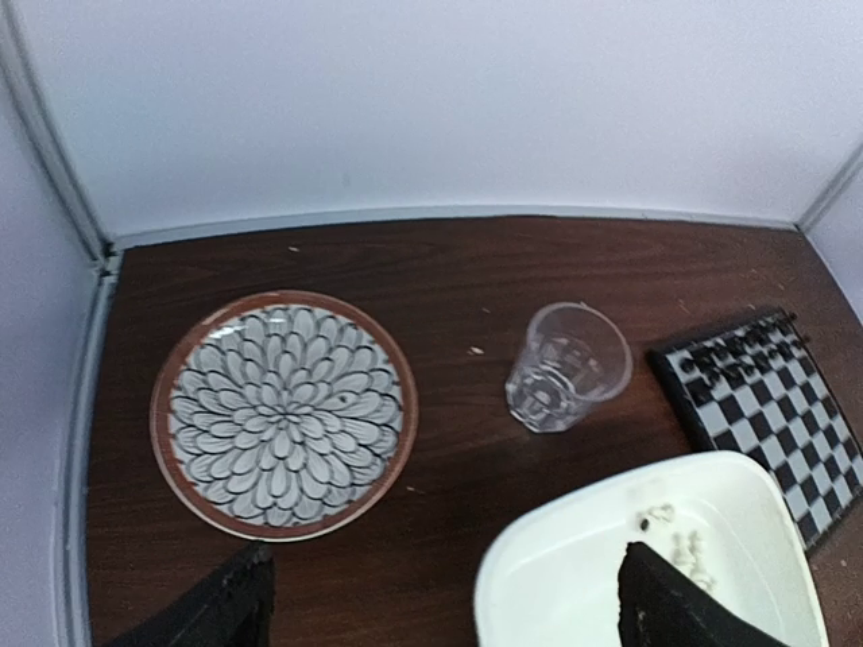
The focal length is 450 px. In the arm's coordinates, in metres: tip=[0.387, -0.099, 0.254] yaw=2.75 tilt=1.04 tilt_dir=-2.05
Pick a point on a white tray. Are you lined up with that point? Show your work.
White tray: at (546, 582)
Spot straight below the gripper: (397, 600)
Offset right in the image ≈ 0.113 m
Offset up in the image ≈ 0.013 m
Image right, in the arm's axes = (cos(yaw), sin(yaw)) = (cos(2.75), sin(2.75)) = (-0.924, 0.382)
Image up, in the arm's axes = (-sin(yaw), cos(yaw)) = (-0.382, -0.924)
Move = offset right · image right + offset up · image up = 0.113 · (-0.924, 0.382) + 0.013 · (-0.382, -0.924) = (-0.109, 0.031) m
Goal = tip + move = (0.387, -0.099) + (-0.109, 0.031) = (0.278, -0.068) m
Length of the move = √((-0.109)² + 0.031²) = 0.113 m
Lined up (within 0.02 m)? 0.113 ≥ 0.02, so no
